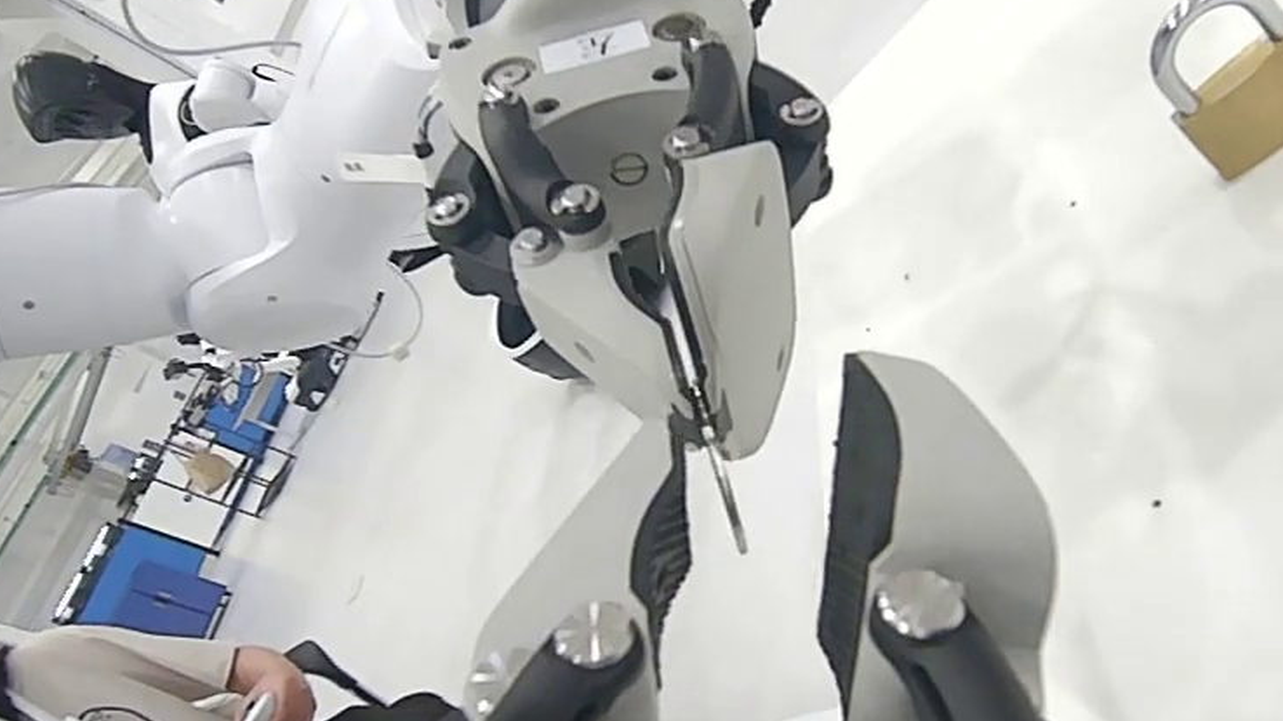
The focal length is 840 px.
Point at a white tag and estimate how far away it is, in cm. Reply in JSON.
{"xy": [602, 42], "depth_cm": 18.3}
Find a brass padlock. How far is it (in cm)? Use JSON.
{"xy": [1275, 87], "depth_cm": 25.0}
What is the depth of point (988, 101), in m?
0.41
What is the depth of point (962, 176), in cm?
40.0
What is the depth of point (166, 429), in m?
4.59
